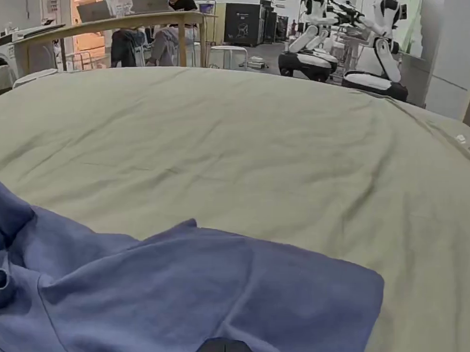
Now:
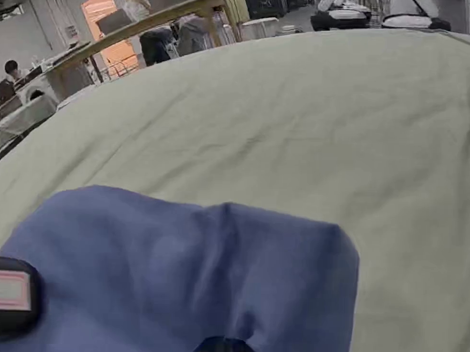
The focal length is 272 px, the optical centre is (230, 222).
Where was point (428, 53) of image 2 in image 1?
[362, 118]
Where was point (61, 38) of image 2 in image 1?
[41, 11]
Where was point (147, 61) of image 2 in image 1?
[113, 58]
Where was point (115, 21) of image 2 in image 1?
[96, 11]
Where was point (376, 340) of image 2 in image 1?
hidden
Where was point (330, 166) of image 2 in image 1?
[223, 207]
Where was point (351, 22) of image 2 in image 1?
[315, 68]
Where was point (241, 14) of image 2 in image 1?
[216, 35]
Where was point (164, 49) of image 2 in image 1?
[132, 50]
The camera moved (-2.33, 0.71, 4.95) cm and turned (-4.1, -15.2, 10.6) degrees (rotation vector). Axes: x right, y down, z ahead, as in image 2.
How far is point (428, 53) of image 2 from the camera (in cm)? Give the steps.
Match in image 1: (362, 118)
Lens distortion: too large to triangulate
Depth ≈ 40.8 cm
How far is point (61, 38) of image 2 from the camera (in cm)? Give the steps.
Match in image 1: (41, 11)
Lens distortion: too large to triangulate
Depth ≈ 511.1 cm
